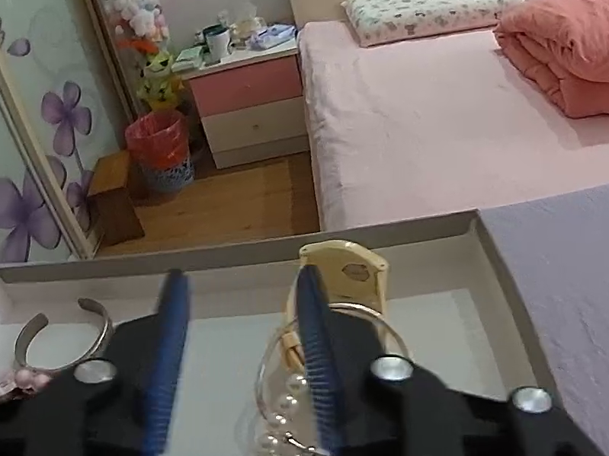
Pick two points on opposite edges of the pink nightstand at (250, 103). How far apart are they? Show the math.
True size: about 46.2 cm
Edge pixels: (239, 50), (262, 159)
Size in pixels = sqrt((262 - 239)^2 + (159 - 50)^2) = 111 px
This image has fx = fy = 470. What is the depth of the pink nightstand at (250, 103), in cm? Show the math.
Distance = focal length * true size / size in pixels = 470 * 46.2 / 111 = 195.6 cm
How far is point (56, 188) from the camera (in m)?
1.522
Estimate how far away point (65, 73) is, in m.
1.747
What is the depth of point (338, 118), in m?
1.155
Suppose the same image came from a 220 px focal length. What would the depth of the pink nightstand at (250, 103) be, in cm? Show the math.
Distance = focal length * true size / size in pixels = 220 * 46.2 / 111 = 91.6 cm
